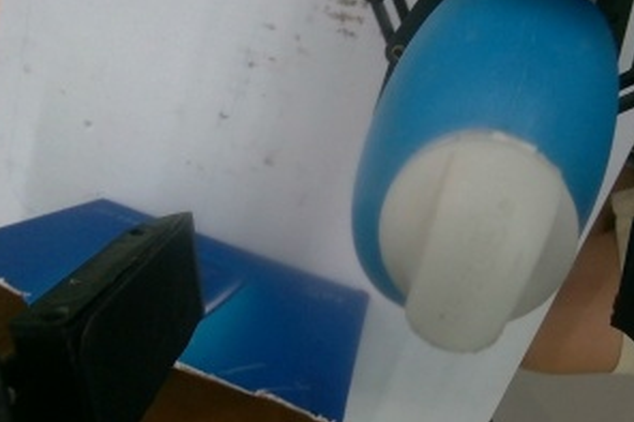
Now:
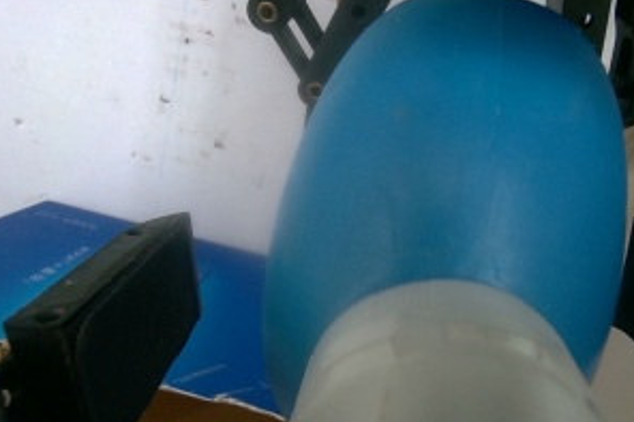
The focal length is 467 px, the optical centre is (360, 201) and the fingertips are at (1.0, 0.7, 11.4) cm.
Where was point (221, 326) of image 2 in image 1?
[260, 329]
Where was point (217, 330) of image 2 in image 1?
[256, 332]
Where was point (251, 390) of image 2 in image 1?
[288, 390]
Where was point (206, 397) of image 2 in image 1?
[248, 390]
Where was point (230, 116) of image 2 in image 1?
[281, 137]
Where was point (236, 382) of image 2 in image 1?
[275, 379]
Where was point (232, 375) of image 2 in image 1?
[270, 373]
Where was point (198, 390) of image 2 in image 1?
[241, 383]
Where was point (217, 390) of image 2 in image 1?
[258, 386]
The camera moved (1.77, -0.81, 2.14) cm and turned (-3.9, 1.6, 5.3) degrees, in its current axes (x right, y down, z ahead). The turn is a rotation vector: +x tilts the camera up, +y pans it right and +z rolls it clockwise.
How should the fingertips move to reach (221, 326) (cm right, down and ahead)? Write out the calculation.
In image 1: (260, 329)
Lens distortion: small
With the camera's turn undone = (260, 329) rotated by (3.9, -1.6, -5.3) degrees = (259, 305)
Disparity in x = 259 − 221 = 38 px
Pixels from centre = 259 − 360 = -101 px
Depth = (focal length × move right − pixels from centre × move ahead) ÷ disparity = (467 × 1.77 − (-101) × 2.14) ÷ 38 = (826.59 − (-216.14)) ÷ 38 = 1042.73 ÷ 38 = 27.4 cm
Right of the camera = (x − centre x) × depth ÷ focal length = (221 − 360) × 27.4 ÷ 467 = -8.2 cm
Down from the camera = (y − centre y) × depth ÷ focal length = (326 − 201) × 27.4 ÷ 467 = 7.3 cm
From the fingertips = (right, down, depth) − fingertips = (-8.2, 7.3, 27.4) − (1.0, 0.7, 11.4) = (-9.2, 6.6, 16.0) cm
Between the fingers? no
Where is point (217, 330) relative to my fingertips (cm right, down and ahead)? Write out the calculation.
In image 1: (256, 332)
Lens distortion: small
With the camera's turn undone = (256, 332) rotated by (3.9, -1.6, -5.3) degrees = (255, 309)
Disparity in x = 255 − 217 = 38 px
Pixels from centre = 255 − 360 = -105 px
Depth = (focal length × move right − pixels from centre × move ahead) ÷ disparity = (467 × 1.77 − (-105) × 2.14) ÷ 38 = (826.59 − (-224.7)) ÷ 38 = 1051.29 ÷ 38 = 27.7 cm
Right of the camera = (x − centre x) × depth ÷ focal length = (217 − 360) × 27.7 ÷ 467 = -8.5 cm
Down from the camera = (y − centre y) × depth ÷ focal length = (330 − 201) × 27.7 ÷ 467 = 7.7 cm
From the fingertips = (right, down, depth) − fingertips = (-8.5, 7.7, 27.7) − (1.0, 0.7, 11.4) = (-9.5, 7.0, 16.3) cm
Between the fingers? no
